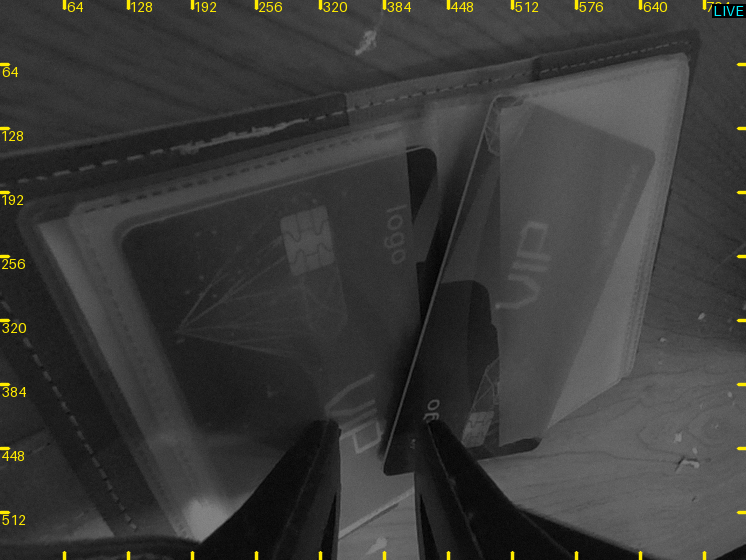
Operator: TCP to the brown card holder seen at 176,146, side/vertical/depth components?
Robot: It needs 29 millimeters left, 62 millimeters up and 4 millimeters back.
